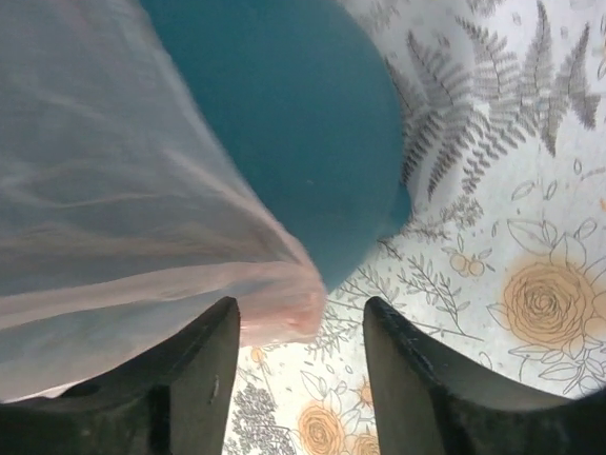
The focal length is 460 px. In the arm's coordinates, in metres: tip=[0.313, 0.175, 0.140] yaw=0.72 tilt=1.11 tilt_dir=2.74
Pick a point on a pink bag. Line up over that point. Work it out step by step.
Pink bag: pixel (61, 219)
Going straight down, the gripper lands at: (463, 294)
Error right in the picture ≈ -0.004 m
Error up in the picture ≈ 0.022 m
Picture right, in the arm's axes = (cos(yaw), sin(yaw)) = (cos(0.72), sin(0.72)) = (0.752, 0.659)
Picture up, in the arm's axes = (-sin(yaw), cos(yaw)) = (-0.659, 0.752)
Move = error right * picture right + error up * picture up = -0.004 * (0.752, 0.659) + 0.022 * (-0.659, 0.752) = (-0.018, 0.014) m
Goal = tip + move = (0.313, 0.175) + (-0.018, 0.014) = (0.295, 0.189) m
Length of the move = sqrt((-0.018)^2 + 0.014^2) = 0.023 m
Lined up before the move (within 0.02 m)? 0.023 >= 0.02, so no
